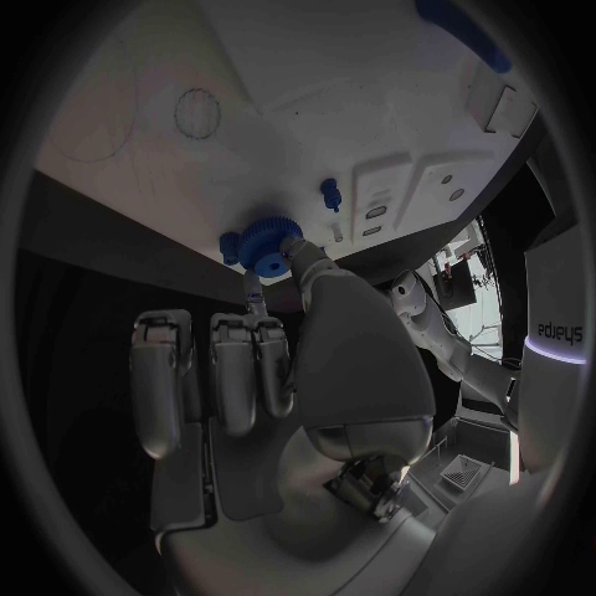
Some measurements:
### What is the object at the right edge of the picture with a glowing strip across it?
It is a dark part of a robot's body with lettering on it and a pale purple light strip.

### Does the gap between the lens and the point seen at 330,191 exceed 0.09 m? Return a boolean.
true

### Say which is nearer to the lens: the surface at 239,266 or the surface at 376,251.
the surface at 239,266

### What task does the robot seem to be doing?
It seems to be handling or assembling blue gear parts at a work surface.

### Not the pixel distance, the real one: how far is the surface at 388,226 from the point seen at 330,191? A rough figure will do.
0.13 m

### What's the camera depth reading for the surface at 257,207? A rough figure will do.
0.13 m

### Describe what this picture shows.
A wide, round-edged view shows a grey robotic hand holding a blue toothed gear near a pale work surface, with another robot arm and a dark robot body on the right.

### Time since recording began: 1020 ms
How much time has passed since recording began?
1020 ms

